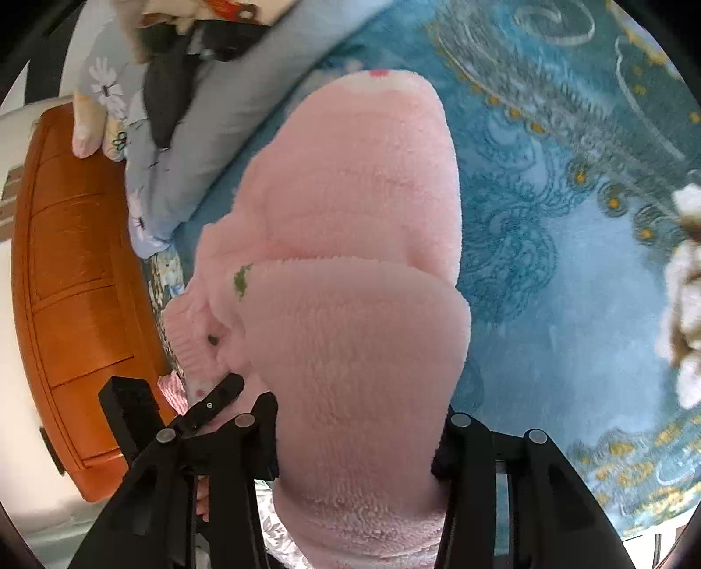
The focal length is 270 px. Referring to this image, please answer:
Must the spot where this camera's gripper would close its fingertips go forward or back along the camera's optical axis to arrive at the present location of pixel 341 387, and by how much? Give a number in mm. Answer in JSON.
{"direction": "back", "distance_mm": 53}

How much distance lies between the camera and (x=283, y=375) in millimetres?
84

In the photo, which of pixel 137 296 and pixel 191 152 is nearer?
pixel 191 152

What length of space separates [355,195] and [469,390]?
0.168 metres

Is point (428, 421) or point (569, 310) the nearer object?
point (428, 421)

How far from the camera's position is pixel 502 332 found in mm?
164

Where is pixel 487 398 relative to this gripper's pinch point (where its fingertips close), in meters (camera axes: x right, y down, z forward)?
(0.104, 0.040, 0.049)

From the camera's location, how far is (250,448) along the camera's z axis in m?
0.073

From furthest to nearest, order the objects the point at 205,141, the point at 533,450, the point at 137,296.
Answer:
the point at 137,296
the point at 205,141
the point at 533,450

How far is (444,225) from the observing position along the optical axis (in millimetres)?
101

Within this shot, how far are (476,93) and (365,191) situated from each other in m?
0.133

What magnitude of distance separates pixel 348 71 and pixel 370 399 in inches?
9.23

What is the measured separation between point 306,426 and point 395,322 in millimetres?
42

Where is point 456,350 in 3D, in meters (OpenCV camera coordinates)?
(0.035, 0.017, 0.083)

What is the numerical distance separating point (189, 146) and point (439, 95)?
0.300 meters

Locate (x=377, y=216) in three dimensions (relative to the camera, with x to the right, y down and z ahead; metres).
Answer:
(0.010, -0.031, 0.096)

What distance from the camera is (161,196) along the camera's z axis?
13.00 inches

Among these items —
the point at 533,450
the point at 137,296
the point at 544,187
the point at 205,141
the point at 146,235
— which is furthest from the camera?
the point at 137,296

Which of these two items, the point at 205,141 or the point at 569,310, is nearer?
the point at 569,310

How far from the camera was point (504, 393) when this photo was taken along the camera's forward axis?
169 mm

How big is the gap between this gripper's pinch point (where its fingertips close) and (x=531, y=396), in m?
0.138

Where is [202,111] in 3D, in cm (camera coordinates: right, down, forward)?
(-17.7, -22.6, 22.9)

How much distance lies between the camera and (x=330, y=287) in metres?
0.082

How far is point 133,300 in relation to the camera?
692mm

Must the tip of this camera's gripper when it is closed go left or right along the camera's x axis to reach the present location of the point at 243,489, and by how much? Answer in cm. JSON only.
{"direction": "left", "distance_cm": 2.8}

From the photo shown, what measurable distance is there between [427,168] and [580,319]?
0.454 ft

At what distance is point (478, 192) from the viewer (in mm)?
154
